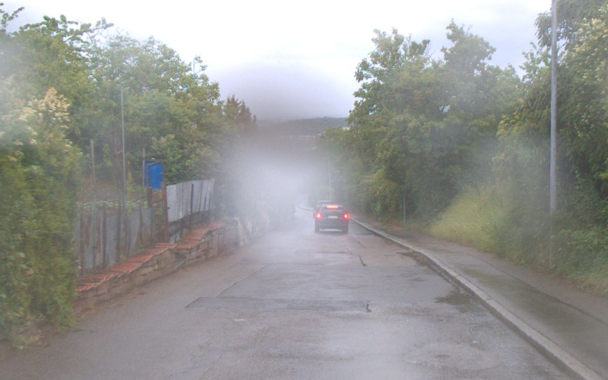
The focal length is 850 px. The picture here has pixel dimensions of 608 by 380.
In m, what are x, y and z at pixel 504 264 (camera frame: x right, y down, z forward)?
(4.26, 1.51, 17.67)

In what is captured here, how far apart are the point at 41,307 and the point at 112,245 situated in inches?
178

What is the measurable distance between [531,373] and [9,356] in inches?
198

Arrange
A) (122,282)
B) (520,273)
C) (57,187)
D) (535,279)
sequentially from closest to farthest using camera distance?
(57,187) → (122,282) → (535,279) → (520,273)

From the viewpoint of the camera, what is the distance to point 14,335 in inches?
341

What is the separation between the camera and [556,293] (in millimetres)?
12318

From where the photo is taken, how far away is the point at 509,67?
42.7 meters

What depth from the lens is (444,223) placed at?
30.9 meters

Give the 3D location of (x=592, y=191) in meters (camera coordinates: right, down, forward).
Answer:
(5.11, 0.03, 14.62)

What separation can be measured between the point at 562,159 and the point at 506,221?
17.9 ft

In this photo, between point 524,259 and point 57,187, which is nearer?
point 57,187

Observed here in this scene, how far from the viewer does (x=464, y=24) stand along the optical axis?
110 feet

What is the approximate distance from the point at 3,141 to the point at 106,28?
27524 millimetres

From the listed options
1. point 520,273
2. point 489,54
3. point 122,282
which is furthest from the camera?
point 489,54

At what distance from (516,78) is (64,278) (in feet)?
117

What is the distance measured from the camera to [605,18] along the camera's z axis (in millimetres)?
13600

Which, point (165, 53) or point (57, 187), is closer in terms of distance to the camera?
point (57, 187)

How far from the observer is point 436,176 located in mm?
34511

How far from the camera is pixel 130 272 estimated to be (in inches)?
543

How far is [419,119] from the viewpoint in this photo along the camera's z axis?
3502 centimetres

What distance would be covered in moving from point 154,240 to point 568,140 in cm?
819

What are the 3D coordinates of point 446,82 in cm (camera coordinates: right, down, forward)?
(562, -407, 3308)

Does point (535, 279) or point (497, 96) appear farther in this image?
point (497, 96)
